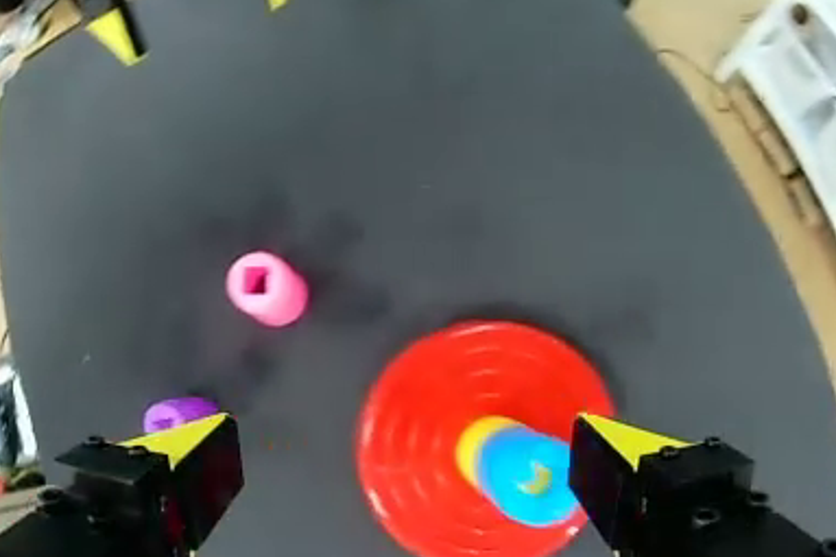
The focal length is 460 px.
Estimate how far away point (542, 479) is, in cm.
17.0
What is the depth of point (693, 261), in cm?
32.8
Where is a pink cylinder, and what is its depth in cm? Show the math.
Position in the image: (265, 287)
Opposite edges: (250, 316), (285, 260)
Span in pixels = √((285 − 250)² + (316 − 260)²) = 66 px
Real span ≈ 3.9 cm
Depth = focal length × real span ÷ span in pixels = 460 × 3.9 ÷ 66 = 27.2 cm
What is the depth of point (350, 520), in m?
0.271
